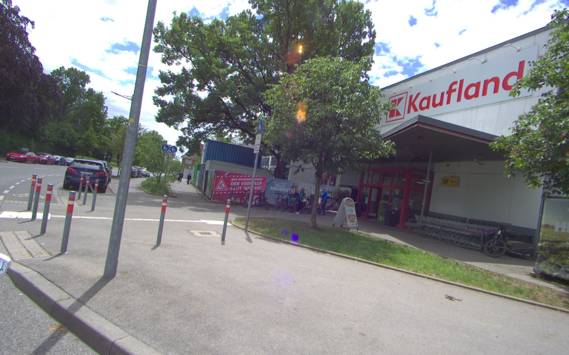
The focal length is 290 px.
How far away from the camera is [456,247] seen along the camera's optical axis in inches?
476

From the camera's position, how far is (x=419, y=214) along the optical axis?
15520mm

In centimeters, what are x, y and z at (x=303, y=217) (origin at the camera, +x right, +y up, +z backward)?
(98, -174, -1649)

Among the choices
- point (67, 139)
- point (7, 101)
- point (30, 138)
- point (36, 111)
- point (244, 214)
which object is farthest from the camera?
point (67, 139)

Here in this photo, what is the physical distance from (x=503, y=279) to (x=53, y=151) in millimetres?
63586

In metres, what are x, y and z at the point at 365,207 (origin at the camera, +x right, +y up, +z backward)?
(5.88, -1.54, -21.58)

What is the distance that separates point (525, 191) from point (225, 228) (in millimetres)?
13810

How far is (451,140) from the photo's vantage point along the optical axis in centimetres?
1214

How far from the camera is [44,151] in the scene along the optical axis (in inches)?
1870

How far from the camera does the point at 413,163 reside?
20.1m

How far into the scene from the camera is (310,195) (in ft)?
70.0

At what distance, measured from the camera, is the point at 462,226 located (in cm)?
1298

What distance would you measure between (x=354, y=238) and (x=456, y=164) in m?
10.7

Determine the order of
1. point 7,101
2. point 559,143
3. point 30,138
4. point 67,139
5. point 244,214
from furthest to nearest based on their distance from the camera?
1. point 67,139
2. point 30,138
3. point 7,101
4. point 244,214
5. point 559,143

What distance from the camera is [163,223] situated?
8296 mm

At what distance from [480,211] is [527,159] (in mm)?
10676

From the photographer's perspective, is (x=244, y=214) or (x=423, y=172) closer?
(x=244, y=214)

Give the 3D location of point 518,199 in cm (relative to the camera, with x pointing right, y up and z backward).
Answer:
(1101, -64, -1384)

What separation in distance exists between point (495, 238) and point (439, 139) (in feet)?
14.3

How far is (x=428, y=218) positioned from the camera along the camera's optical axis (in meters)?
14.8

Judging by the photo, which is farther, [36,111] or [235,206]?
[36,111]

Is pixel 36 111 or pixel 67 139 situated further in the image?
pixel 67 139

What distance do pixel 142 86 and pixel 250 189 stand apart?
16102 millimetres
